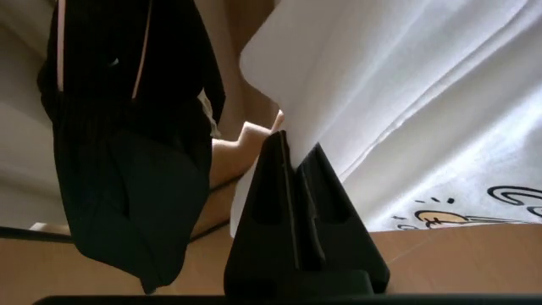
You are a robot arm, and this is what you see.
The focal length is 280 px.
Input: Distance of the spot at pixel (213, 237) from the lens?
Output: Somewhere near 122.3 cm.
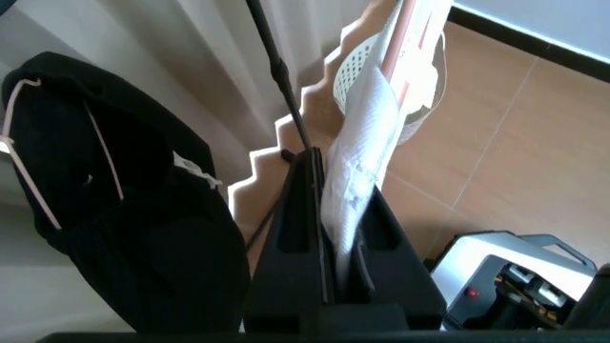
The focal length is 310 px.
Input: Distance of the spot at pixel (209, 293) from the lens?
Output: Somewhere near 40.9 cm.
